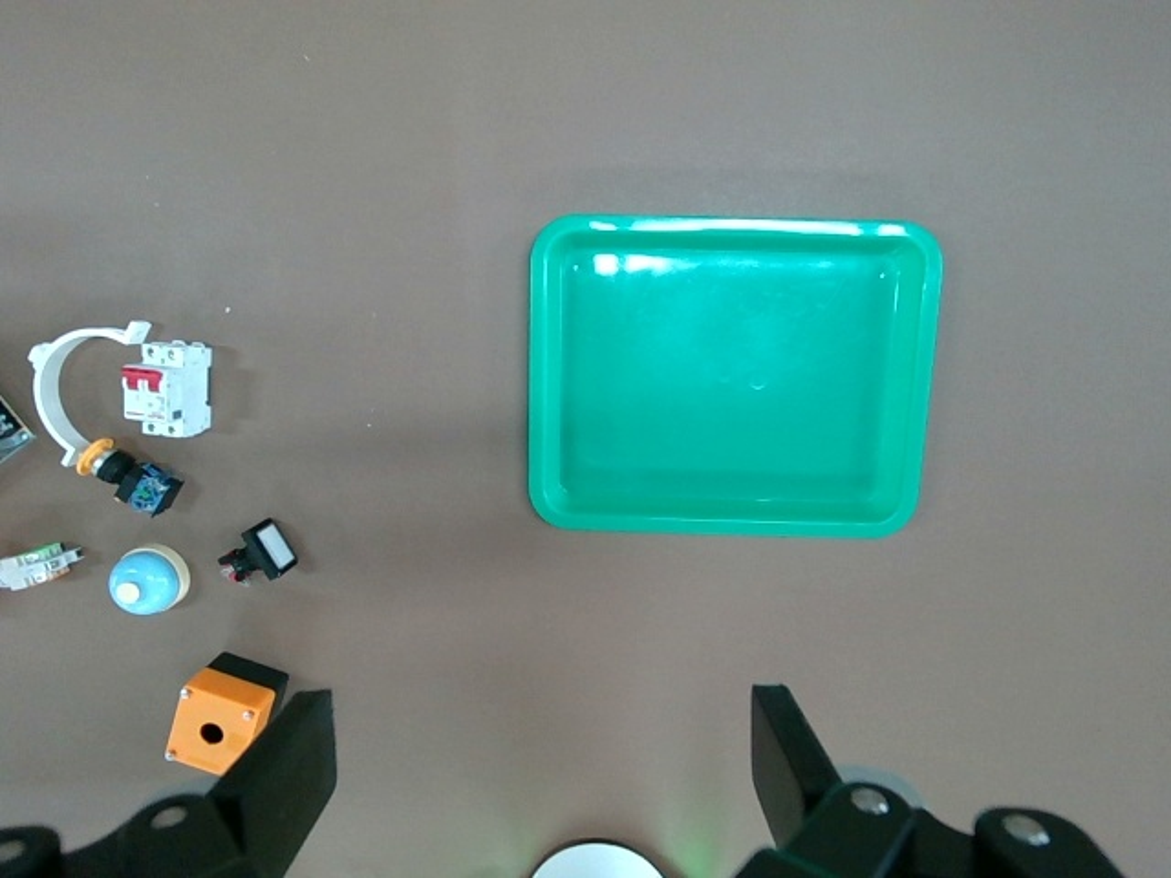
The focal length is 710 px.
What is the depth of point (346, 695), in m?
0.685
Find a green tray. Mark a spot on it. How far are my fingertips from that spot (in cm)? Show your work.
Where the fingertips would meet: pixel (543, 699), depth ~ 16.4 cm
Green tray: pixel (729, 370), depth ~ 61.2 cm
Forward = object depth - fingertip depth = 61.2 - 16.4 = 44.8 cm
Right of the fingertips ~ 13.1 cm
Down from the fingertips ~ -12.2 cm
Distance = sqrt(forward**2 + right**2 + down**2) = sqrt(44.8**2 + 13.1**2 + (-12.2)**2) = 48.2 cm
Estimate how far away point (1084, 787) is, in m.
0.672
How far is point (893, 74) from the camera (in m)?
0.562
